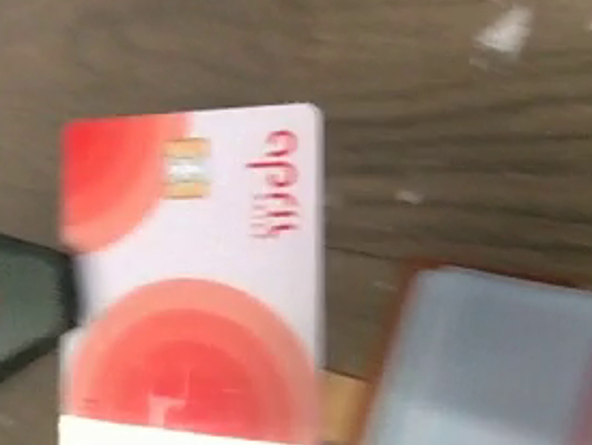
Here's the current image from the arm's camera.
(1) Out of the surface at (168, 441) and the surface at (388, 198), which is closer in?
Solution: the surface at (168, 441)
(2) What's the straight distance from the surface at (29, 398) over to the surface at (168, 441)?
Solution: 26 centimetres
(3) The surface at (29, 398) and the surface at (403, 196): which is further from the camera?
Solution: the surface at (29, 398)
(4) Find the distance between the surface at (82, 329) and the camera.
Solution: 17 centimetres
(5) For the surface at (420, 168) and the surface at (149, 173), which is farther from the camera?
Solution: the surface at (420, 168)
